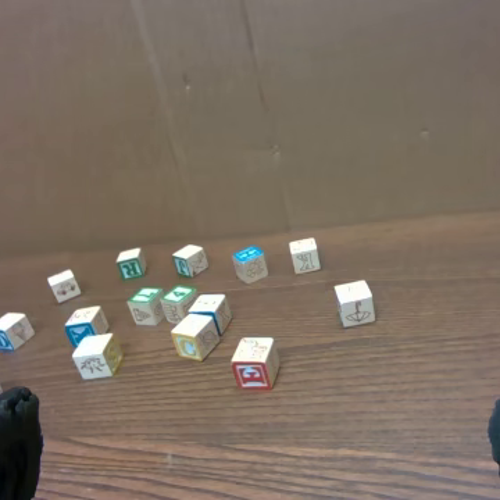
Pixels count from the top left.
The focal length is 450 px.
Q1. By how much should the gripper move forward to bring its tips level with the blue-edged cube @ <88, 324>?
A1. The along-axis distance from the fingertips to the blue-edged cube @ <88, 324> works out to 32.4 cm.

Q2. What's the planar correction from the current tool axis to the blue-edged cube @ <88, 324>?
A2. To center the blue-edged cube @ <88, 324> on the tool axis, the gripper moves 20.1 cm left and 19.8 cm down.

